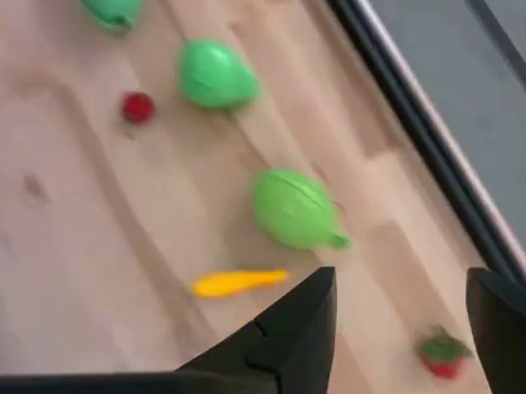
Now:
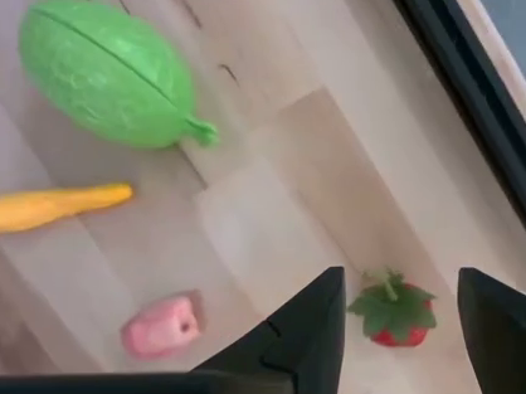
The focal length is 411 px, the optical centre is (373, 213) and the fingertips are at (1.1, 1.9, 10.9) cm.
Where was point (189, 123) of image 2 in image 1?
[333, 234]
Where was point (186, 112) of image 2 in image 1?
[332, 227]
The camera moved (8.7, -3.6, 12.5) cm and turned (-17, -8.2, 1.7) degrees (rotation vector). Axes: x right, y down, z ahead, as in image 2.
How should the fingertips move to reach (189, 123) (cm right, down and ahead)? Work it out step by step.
In image 1: (333, 234)
Lens distortion: small
Corrected for the turn = (333, 234) rotated by (17, 8.2, -1.7) degrees = (391, 110)
Parallax in x = 391 - 189 = 202 px
Pixels from centre = 391 - 373 = 18 px
Depth = (focal length * move right - pixels from centre * move ahead) / parallax = (411 * 8.7 - 18 * 12.5) / 202 = (3575.7 - 225) / 202 = 3350.7 / 202 = 16.6 cm
Right of the camera = (x - centre x) * depth / focal length = (189 - 373) * 16.6 / 411 = -7.4 cm
Down from the camera = (y - centre y) * depth / focal length = (123 - 213) * 16.6 / 411 = -3.6 cm
Offset = (right, down, depth) - fingertips = (-7.4, -3.6, 16.6) - (1.1, 1.9, 10.9) = (-8.5, -5.5, 5.7) cm
If I closed now, would that point be between the fingertips? no
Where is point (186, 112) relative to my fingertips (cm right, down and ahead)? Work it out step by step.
In image 1: (332, 227)
Lens distortion: small
Corrected for the turn = (332, 227) rotated by (17, 8.2, -1.7) degrees = (390, 103)
Parallax in x = 390 - 186 = 204 px
Pixels from centre = 390 - 373 = 17 px
Depth = (focal length * move right - pixels from centre * move ahead) / parallax = (411 * 8.7 - 17 * 12.5) / 204 = (3575.7 - 212.5) / 204 = 3363.2 / 204 = 16.5 cm
Right of the camera = (x - centre x) * depth / focal length = (186 - 373) * 16.5 / 411 = -7.5 cm
Down from the camera = (y - centre y) * depth / focal length = (112 - 213) * 16.5 / 411 = -4.1 cm
Offset = (right, down, depth) - fingertips = (-7.5, -4.1, 16.5) - (1.1, 1.9, 10.9) = (-8.6, -6.0, 5.6) cm
If I closed now, would that point be between the fingertips? no
